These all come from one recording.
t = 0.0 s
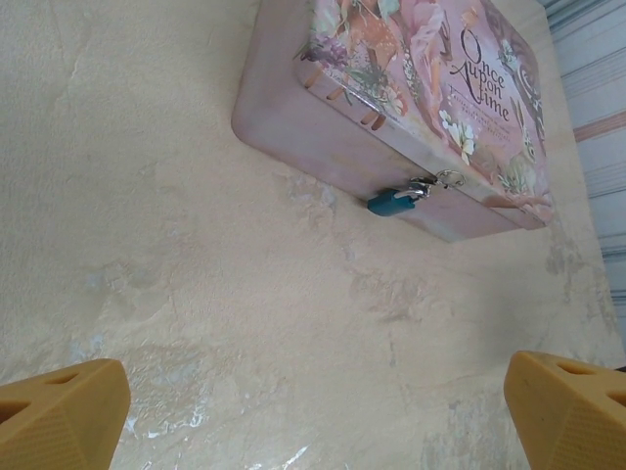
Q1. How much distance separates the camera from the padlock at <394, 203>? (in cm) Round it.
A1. 27cm

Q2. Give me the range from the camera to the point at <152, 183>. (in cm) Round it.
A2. 20cm

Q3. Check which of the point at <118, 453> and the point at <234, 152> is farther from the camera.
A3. the point at <234, 152>

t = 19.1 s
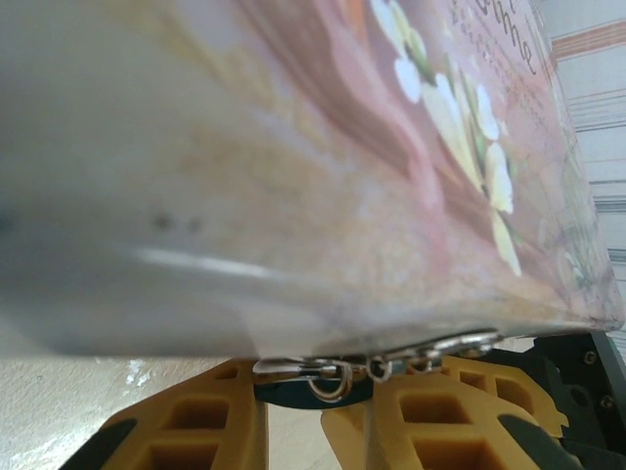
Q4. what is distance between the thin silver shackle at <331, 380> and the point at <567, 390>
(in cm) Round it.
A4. 10cm

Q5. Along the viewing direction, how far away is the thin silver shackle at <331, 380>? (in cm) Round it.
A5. 7cm

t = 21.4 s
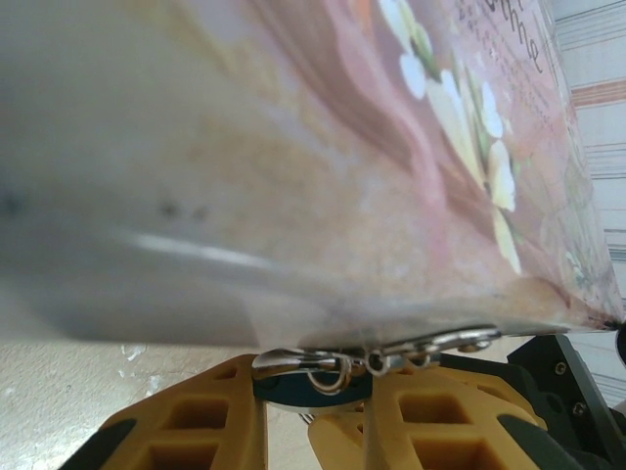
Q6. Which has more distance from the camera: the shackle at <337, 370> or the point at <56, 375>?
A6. the point at <56, 375>

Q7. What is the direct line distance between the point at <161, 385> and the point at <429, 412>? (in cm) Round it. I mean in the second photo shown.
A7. 12cm

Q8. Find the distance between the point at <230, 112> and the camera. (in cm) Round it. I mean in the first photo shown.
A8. 24cm

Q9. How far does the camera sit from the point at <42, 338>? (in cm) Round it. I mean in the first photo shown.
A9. 16cm

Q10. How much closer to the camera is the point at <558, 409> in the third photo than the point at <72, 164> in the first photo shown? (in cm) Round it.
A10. 5cm

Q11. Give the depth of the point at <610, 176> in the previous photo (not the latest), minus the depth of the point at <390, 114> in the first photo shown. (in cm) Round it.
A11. 32cm

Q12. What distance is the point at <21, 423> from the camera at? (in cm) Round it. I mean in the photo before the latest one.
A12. 11cm

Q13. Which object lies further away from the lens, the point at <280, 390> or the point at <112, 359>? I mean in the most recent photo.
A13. the point at <112, 359>

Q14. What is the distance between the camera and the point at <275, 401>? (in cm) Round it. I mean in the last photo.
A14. 7cm

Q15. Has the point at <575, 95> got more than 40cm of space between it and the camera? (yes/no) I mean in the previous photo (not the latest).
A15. yes

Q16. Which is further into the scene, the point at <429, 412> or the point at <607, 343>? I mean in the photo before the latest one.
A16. the point at <607, 343>

